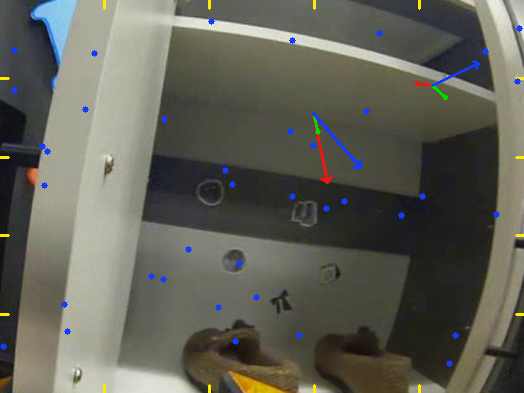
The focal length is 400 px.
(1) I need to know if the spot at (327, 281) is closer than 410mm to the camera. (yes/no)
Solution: No
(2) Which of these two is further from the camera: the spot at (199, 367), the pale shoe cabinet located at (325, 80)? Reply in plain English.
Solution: The pale shoe cabinet located at (325, 80).
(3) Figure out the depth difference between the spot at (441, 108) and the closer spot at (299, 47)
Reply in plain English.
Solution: It's 107mm deeper.
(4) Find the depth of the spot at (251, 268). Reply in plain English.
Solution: Approximately 585mm.
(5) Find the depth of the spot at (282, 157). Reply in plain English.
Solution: Around 603mm.
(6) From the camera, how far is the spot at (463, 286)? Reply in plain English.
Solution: It's 508mm away.
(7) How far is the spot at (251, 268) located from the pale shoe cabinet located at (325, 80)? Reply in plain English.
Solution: Roughly 320mm.
